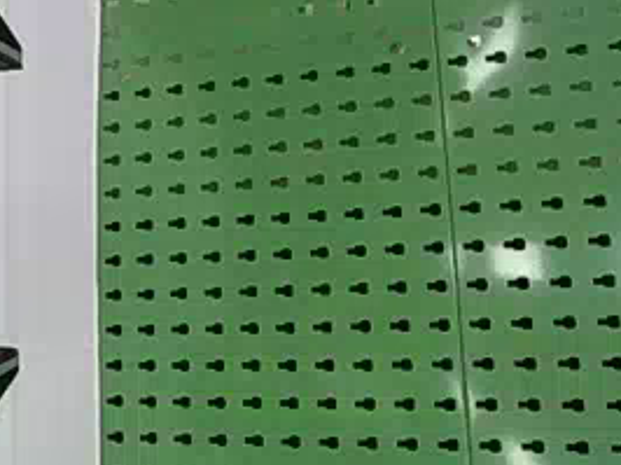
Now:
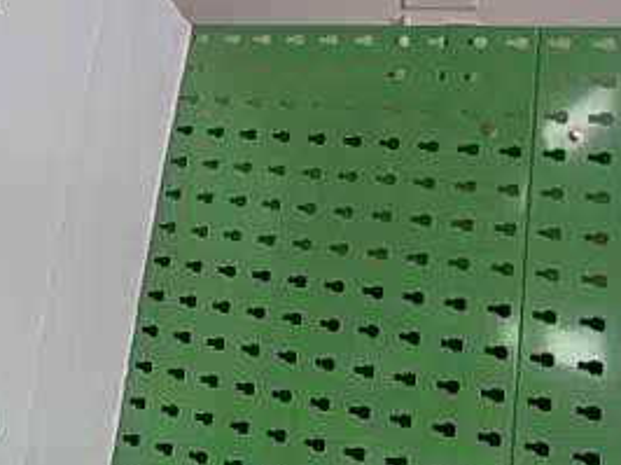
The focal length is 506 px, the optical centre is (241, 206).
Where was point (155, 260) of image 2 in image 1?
[105, 227]
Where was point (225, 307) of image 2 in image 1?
[182, 258]
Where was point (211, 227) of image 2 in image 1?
[154, 185]
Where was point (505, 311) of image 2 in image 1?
[436, 210]
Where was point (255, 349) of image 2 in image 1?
[217, 291]
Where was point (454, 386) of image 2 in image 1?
[402, 286]
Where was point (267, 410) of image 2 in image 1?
[238, 344]
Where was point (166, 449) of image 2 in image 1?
[150, 402]
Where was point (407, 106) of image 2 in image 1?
[319, 38]
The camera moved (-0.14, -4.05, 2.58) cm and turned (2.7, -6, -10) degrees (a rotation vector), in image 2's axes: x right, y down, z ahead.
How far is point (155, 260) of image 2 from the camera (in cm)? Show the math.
Match in image 1: (105, 227)
Lens distortion: small
Corrected for the turn = (105, 227) rotated by (-2.7, 6, 10) degrees = (156, 231)
Shift in y = 231 - 260 = -29 px
Pixels from centre = 231 - 206 = 25 px
Depth = (focal length · move down - pixels from centre · move ahead) / shift = (506 · (-4.05) - 25 · 2.58) / (-29) = (-2049.3 - 64.5) / (-29) = -2113.8 / (-29) = 72.9 cm
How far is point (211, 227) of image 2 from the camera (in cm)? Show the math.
Match in image 1: (154, 185)
Lens distortion: small
Corrected for the turn = (154, 185) rotated by (-2.7, 6, 10) degrees = (210, 199)
Shift in y = 199 - 227 = -28 px
Pixels from centre = 199 - 206 = -7 px
Depth = (focal length · move down - pixels from centre · move ahead) / shift = (506 · (-4.05) - (-7) · 2.58) / (-28) = (-2049.3 - (-18.06)) / (-28) = -2031.24 / (-28) = 72.5 cm
